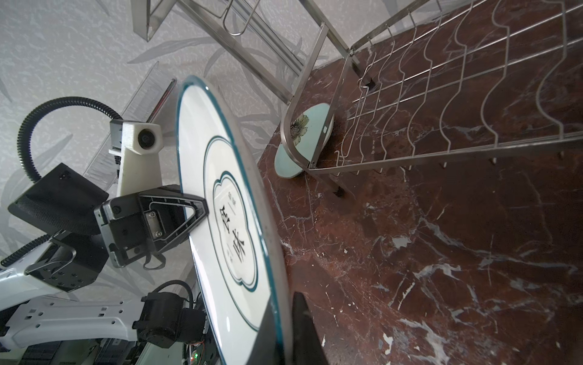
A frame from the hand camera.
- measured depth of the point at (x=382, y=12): 45.4 cm
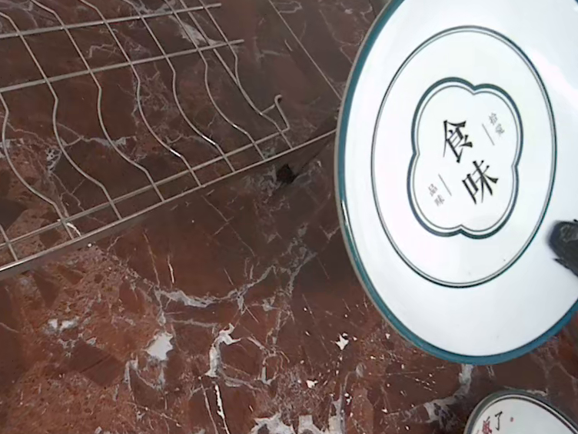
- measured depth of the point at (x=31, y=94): 35.2 cm
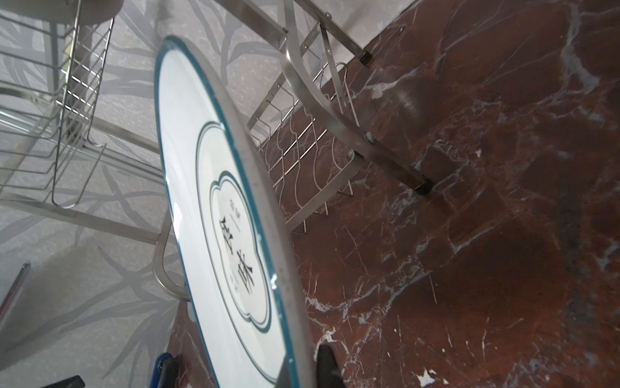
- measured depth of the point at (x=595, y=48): 18.8 cm
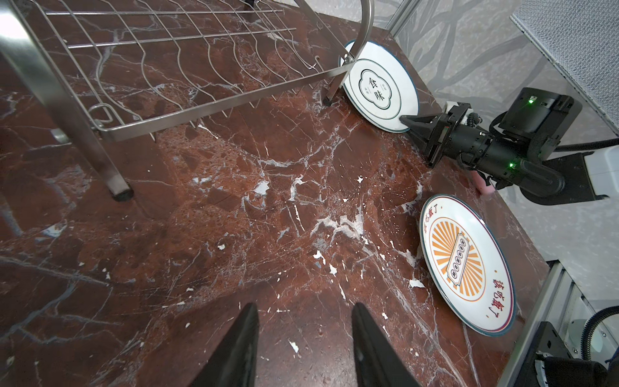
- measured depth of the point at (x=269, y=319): 20.8 cm
